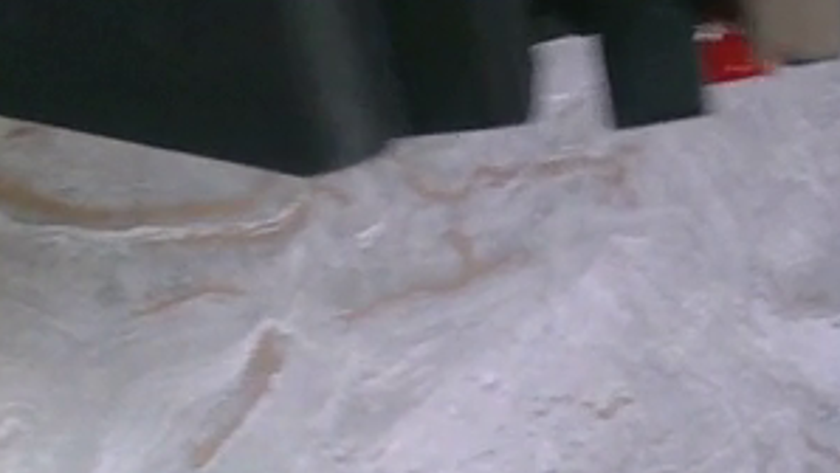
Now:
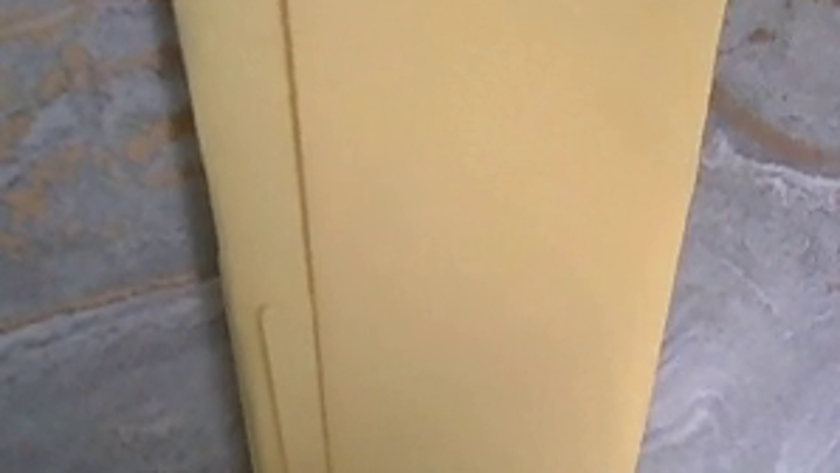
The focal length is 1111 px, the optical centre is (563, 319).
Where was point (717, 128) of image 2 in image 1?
out of view
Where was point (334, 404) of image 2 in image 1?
out of view
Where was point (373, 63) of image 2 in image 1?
out of view
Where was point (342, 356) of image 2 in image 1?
out of view
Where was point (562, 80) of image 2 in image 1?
out of view
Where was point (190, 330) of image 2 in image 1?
out of view
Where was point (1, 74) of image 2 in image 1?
out of view
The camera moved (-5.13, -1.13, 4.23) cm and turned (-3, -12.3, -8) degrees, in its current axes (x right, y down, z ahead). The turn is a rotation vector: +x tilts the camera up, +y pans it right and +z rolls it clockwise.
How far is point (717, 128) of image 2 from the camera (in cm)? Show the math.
Match in image 1: out of view, so can't triangulate
Depth ≈ 10.2 cm
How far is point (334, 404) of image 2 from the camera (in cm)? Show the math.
Match in image 1: out of view, so can't triangulate
Depth ≈ 7.8 cm
